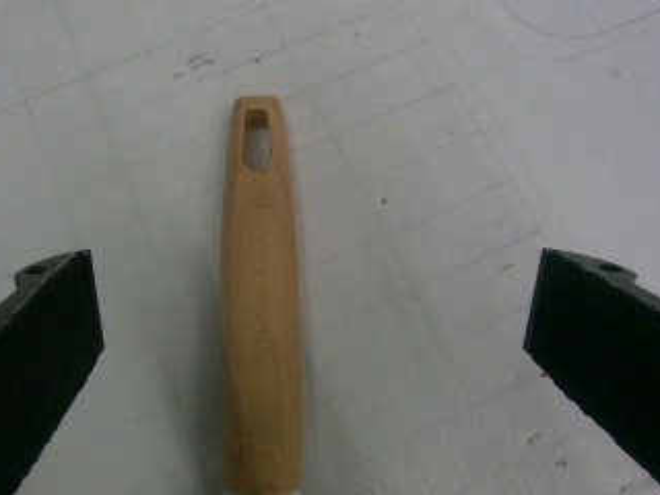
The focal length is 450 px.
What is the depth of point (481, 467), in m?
0.129
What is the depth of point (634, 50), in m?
0.157
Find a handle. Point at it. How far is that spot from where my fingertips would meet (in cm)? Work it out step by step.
Where the fingertips would meet: pixel (299, 273), depth ≈ 11.2 cm
Handle: pixel (258, 242), depth ≈ 13.3 cm
Forward = object depth - fingertip depth = 13.3 - 11.2 = 2.1 cm
Right of the fingertips ≈ -1.0 cm
Down from the fingertips ≈ -0.8 cm
Total distance = sqrt(forward^2 + right^2 + down^2) = sqrt(2.1^2 + (-1.0)^2 + (-0.8)^2) = 2.5 cm
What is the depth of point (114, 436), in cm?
13.3
